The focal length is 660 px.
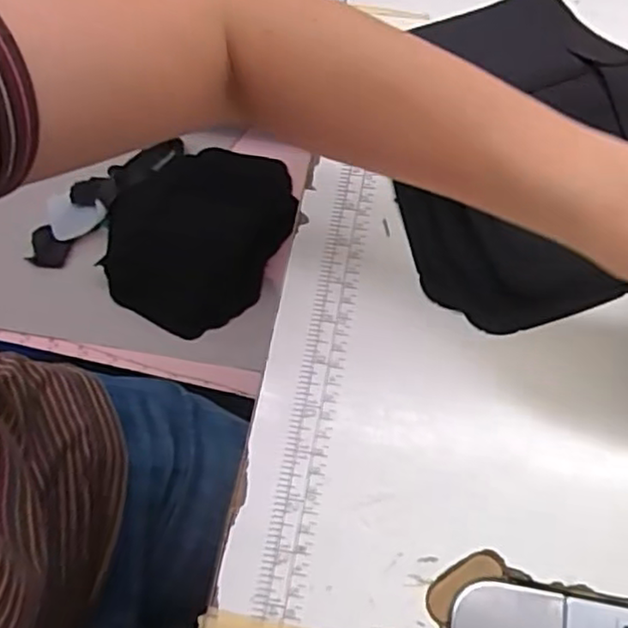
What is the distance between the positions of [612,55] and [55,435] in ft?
1.472

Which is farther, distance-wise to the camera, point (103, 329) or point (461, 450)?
point (103, 329)

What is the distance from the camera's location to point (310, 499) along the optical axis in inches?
13.35

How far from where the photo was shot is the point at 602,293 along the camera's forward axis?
1.218 ft

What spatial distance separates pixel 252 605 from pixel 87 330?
1.779ft

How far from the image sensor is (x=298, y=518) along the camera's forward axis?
0.335 meters

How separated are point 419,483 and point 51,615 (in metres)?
0.260

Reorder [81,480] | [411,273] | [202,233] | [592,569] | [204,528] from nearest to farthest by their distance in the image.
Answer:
[592,569], [411,273], [81,480], [204,528], [202,233]

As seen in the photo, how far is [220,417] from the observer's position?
0.563 metres

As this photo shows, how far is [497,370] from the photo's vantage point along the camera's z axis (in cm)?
36.5

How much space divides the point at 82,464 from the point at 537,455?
306 mm

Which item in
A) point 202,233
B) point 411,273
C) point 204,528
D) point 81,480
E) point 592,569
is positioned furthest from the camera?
point 202,233

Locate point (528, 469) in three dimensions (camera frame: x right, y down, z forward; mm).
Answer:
(111, 81, 342)

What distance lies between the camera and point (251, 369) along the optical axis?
30.31 inches

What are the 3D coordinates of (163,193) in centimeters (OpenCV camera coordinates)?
(-17.7, -14.2, 78.0)

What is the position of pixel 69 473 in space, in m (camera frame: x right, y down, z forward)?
(-0.169, 0.110, 0.457)

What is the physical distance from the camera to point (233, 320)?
794 millimetres

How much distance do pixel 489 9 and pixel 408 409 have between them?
0.291m

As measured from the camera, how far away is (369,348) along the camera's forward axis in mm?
371

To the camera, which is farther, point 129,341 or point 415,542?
point 129,341

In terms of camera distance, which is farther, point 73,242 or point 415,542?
point 73,242

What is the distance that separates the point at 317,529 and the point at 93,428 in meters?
0.226

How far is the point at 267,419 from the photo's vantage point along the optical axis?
0.355 m
